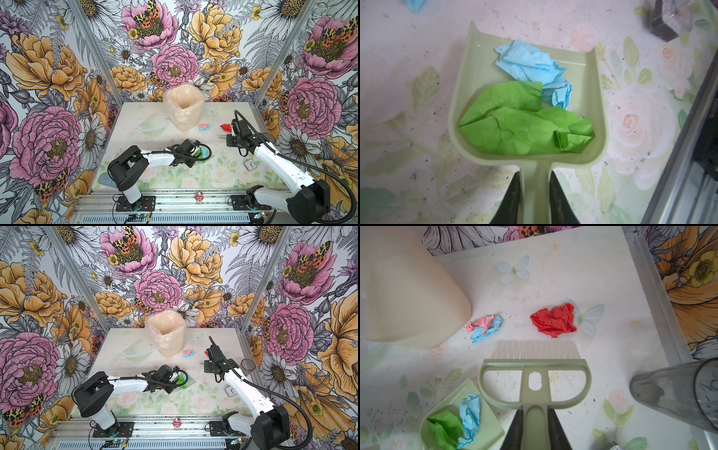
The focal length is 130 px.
Query: How far back from the lens is the red scrap @ (x=554, y=319)? Measure in cm.
Result: 29.9
Query: need distance the matching brush @ (x=535, y=365) to pixel (x=533, y=290)
Measure in cm.
Result: 29.8
Query: the depth at pixel (x=582, y=237)? Measure in cm.
Result: 38.2
Query: Does pixel (x=508, y=436) fall at a range of less than 8 cm from the camera?
Result: Yes.
Query: Based on this photo, what's the distance between the tabletop @ (x=582, y=274) and the red scrap @ (x=554, y=319)? Measure in cm.
Result: 16.3
Query: How far off is the tabletop @ (x=582, y=274) from whoever took this picture? Measure in cm.
Result: 35.0
